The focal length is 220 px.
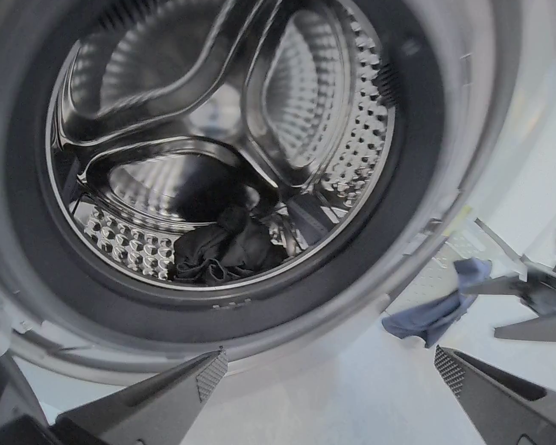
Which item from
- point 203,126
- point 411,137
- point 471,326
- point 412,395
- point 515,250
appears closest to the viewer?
point 411,137

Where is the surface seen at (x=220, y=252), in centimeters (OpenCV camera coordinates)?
(-8.8, 4.4, 33.7)

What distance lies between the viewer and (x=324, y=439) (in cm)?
34.6

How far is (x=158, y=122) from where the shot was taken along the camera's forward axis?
0.313m

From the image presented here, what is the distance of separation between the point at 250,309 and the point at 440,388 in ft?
2.256

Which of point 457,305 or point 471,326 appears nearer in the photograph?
point 457,305

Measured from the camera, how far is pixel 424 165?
6.23 inches

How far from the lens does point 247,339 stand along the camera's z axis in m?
0.224

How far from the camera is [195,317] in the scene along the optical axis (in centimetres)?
22.7

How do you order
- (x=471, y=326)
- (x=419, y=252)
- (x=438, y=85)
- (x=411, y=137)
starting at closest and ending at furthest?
(x=438, y=85) → (x=411, y=137) → (x=419, y=252) → (x=471, y=326)

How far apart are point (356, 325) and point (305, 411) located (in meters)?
0.259

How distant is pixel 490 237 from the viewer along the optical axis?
155.2cm

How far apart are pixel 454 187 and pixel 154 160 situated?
430mm

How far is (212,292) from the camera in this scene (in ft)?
0.840

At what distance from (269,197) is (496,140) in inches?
16.06

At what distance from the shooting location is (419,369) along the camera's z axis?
503 mm

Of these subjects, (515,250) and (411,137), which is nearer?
(411,137)

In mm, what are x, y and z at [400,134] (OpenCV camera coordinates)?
(108, -84, 176)

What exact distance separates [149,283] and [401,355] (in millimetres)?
698

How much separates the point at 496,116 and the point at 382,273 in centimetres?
21.7

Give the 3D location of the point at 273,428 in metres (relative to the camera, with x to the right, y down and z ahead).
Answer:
(-0.034, 0.432, 0.359)

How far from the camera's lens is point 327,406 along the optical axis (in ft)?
1.347

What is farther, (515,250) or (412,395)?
(515,250)
